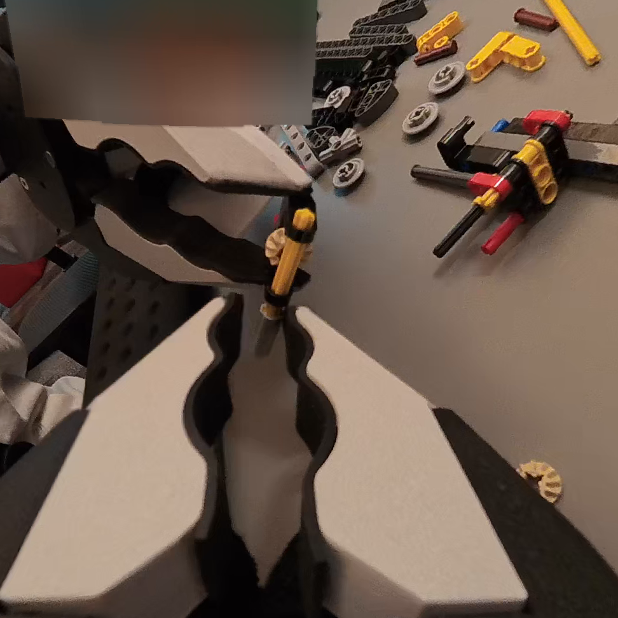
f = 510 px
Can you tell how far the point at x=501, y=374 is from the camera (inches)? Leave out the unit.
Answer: 6.7
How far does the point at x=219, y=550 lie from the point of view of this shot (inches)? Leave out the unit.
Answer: 7.3
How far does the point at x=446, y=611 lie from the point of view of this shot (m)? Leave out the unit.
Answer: 0.061
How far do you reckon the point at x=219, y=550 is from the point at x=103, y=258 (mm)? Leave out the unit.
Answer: 133
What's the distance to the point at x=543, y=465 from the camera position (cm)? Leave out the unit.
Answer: 14.4
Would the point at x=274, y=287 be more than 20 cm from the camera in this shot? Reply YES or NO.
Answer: NO.
